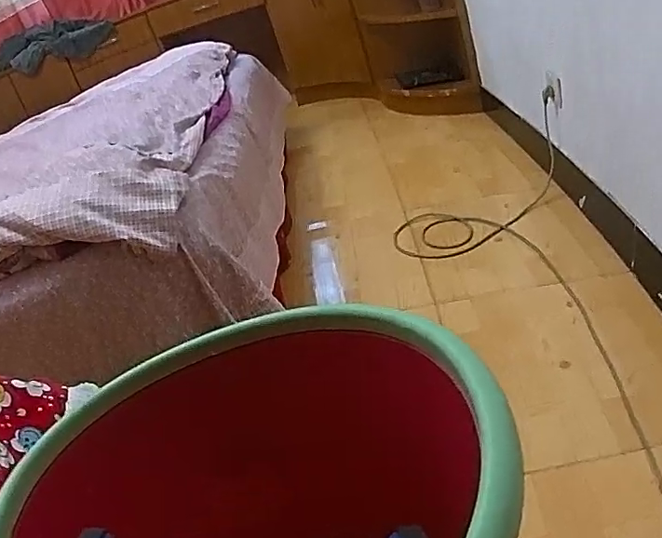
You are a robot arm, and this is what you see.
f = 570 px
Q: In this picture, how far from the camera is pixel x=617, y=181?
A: Roughly 4 feet.
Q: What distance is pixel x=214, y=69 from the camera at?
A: Roughly 6 feet.
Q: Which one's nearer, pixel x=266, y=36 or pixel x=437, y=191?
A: Pixel x=437, y=191.
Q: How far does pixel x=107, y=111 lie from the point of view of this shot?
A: Roughly 5 feet.
